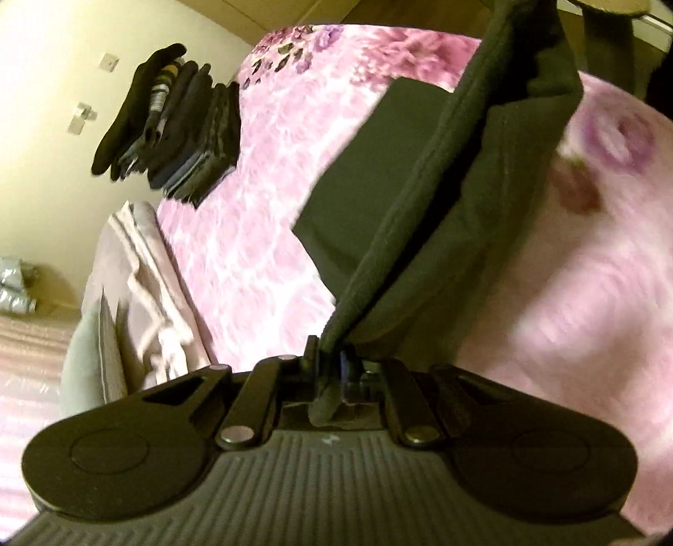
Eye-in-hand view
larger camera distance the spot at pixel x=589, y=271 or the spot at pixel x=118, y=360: the spot at pixel x=118, y=360
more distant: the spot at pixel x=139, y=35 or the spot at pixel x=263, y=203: the spot at pixel x=139, y=35
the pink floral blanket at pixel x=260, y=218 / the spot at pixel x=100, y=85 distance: 168.7 cm
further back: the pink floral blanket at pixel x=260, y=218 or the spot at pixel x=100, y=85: the spot at pixel x=100, y=85
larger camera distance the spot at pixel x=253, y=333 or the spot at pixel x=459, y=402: the spot at pixel x=253, y=333
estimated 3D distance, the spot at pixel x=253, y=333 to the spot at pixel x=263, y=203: 22.5 cm
